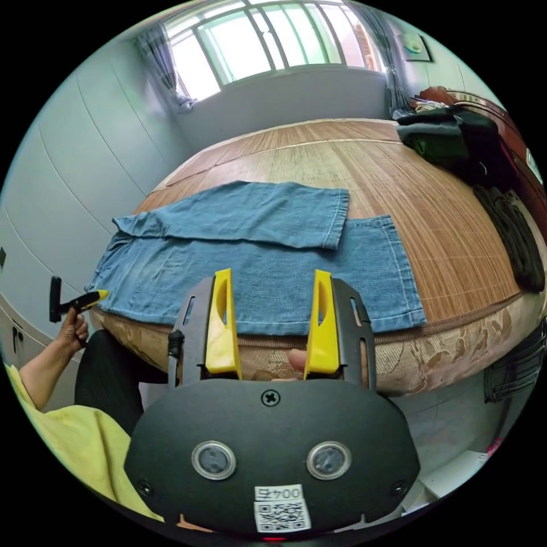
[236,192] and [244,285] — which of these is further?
[236,192]

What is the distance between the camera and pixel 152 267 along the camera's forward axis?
1.256 feet

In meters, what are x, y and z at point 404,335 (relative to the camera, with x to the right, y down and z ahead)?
(0.180, 0.080, 0.164)

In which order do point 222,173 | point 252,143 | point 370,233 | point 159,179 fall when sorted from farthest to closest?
point 159,179
point 252,143
point 222,173
point 370,233

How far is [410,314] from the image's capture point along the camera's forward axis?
0.17 m

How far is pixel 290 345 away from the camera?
0.663 feet

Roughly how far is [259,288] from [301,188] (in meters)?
0.30

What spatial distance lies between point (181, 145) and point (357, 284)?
2.88 meters

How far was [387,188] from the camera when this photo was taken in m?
0.32

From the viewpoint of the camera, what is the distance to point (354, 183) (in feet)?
1.17

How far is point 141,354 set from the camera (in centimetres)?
29.8

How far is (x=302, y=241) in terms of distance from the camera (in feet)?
0.96

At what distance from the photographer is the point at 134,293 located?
0.35 m

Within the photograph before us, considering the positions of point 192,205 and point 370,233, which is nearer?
point 370,233

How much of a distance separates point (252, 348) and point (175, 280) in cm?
24.0

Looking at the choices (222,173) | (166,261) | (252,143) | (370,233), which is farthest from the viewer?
(252,143)

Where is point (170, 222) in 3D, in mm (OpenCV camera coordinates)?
(-347, -184, 461)

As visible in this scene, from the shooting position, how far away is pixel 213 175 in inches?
24.66

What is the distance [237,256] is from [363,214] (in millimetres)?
279

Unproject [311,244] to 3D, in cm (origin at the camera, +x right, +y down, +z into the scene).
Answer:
(7.2, -5.7, 28.0)

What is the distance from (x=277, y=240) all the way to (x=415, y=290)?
0.839ft

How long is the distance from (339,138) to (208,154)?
96.1cm

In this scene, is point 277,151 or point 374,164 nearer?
point 374,164
